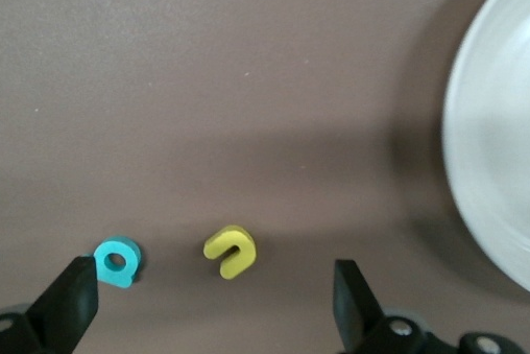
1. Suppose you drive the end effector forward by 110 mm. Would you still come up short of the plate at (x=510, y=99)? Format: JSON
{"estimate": false}
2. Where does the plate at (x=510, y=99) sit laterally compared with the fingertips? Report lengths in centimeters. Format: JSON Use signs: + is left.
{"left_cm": -14.8}
